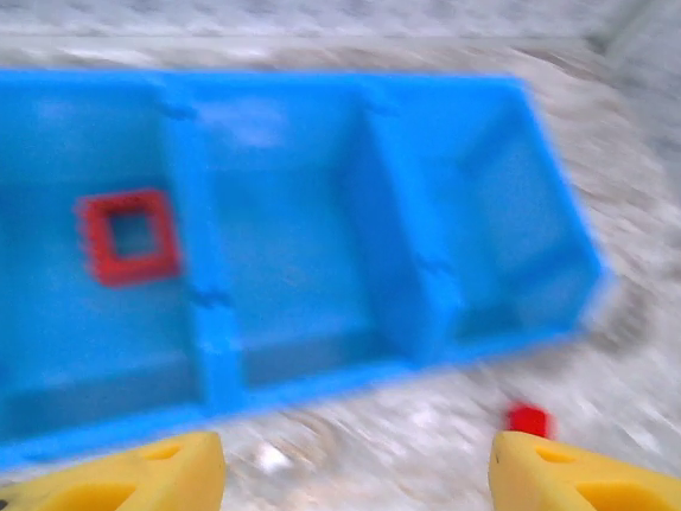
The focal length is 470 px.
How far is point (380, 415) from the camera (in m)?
0.390
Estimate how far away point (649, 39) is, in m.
0.674
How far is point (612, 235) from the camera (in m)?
0.545
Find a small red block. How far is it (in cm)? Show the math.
Position in the image: (529, 419)
Edge pixels: (506, 414), (549, 423)
Size in the image = sqrt((549 - 506)^2 + (423 - 414)^2) = 44 px
Actual size ≈ 3.6 cm
Distance = focal length * actual size / size in the image = 470 * 3.6 / 44 = 38.5 cm
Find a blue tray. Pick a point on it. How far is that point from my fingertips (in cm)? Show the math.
Where the fingertips would meet: pixel (356, 457), depth ≈ 9.3 cm
Blue tray: pixel (380, 228), depth ≈ 37.8 cm
Ahead = object depth - fingertip depth = 37.8 - 9.3 = 28.5 cm
Right of the fingertips ≈ 2.3 cm
Down from the fingertips ≈ -7.9 cm
Total distance = sqrt(ahead^2 + right^2 + down^2) = sqrt(28.5^2 + 2.3^2 + (-7.9)^2) = 29.7 cm
